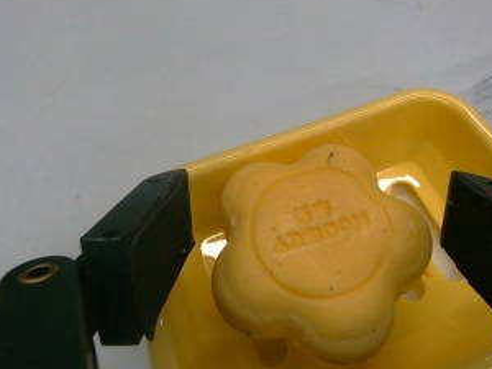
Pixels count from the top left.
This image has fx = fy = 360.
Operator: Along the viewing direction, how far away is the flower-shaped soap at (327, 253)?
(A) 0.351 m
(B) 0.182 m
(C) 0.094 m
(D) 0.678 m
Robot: C
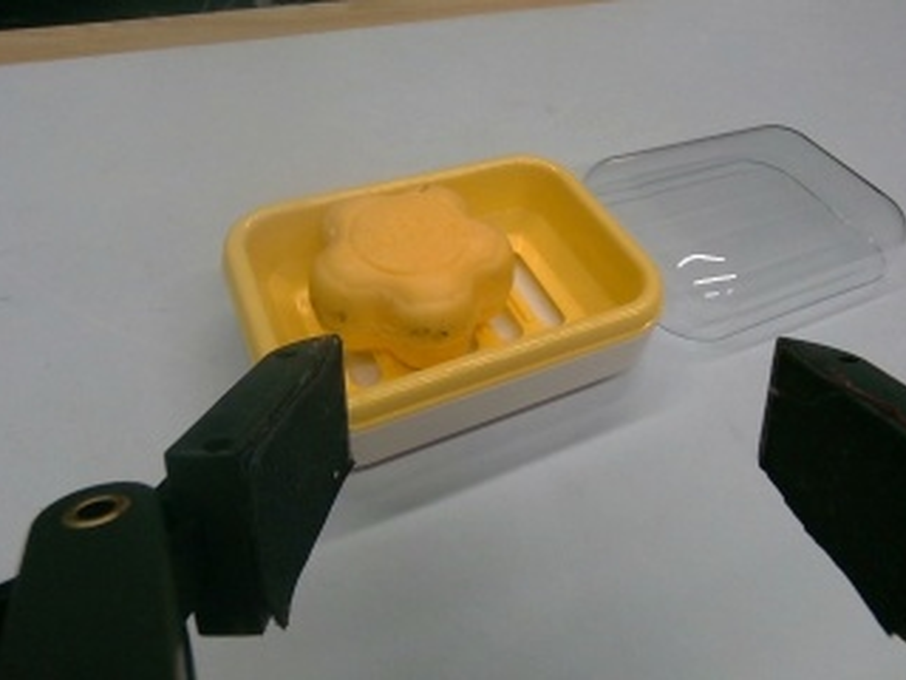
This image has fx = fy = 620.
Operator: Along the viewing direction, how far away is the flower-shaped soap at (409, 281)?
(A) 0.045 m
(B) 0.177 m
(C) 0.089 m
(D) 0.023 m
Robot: B
